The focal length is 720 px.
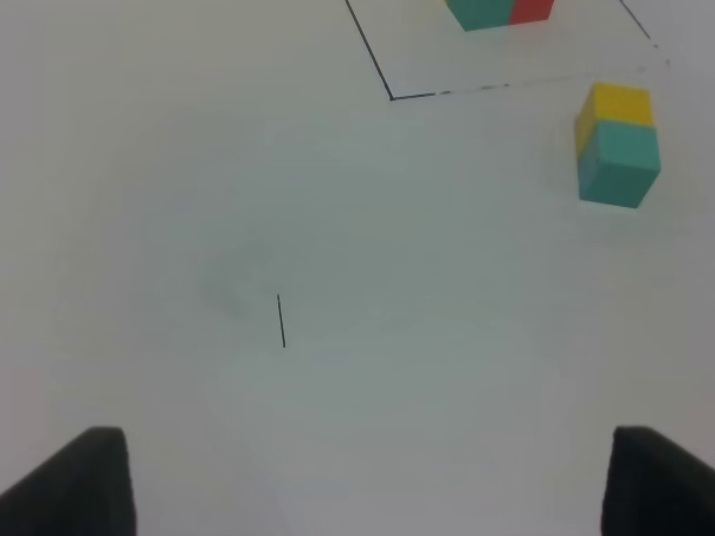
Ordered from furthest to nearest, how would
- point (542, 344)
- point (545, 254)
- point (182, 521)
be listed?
point (545, 254), point (542, 344), point (182, 521)

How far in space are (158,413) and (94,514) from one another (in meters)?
0.296

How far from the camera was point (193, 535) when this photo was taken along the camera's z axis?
34.2 centimetres

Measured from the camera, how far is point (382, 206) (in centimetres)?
47.6

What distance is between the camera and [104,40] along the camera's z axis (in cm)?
55.2

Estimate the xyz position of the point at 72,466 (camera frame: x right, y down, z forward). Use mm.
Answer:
(-39, 27, 98)

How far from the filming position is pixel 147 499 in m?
0.103

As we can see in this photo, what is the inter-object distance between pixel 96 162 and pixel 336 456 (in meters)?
0.256

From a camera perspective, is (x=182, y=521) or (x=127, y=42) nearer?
(x=182, y=521)

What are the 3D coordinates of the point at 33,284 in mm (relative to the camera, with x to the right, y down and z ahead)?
(-188, 10, 419)

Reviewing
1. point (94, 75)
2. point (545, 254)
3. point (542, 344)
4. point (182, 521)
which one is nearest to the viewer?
point (182, 521)

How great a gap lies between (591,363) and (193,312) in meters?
0.232

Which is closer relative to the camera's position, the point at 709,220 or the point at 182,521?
the point at 182,521

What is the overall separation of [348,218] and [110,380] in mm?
177

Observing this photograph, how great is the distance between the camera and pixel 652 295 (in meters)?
0.450

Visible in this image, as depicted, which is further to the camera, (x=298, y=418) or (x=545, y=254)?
(x=545, y=254)

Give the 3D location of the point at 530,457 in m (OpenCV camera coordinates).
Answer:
(0.092, 0.100, 0.380)

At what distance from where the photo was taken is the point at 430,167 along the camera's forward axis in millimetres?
501

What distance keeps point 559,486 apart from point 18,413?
0.280m

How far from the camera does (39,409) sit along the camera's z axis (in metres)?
0.374

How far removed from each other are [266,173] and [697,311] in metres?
0.288

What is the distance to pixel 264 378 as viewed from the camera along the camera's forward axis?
39.5cm

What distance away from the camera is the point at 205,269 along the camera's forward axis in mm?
435
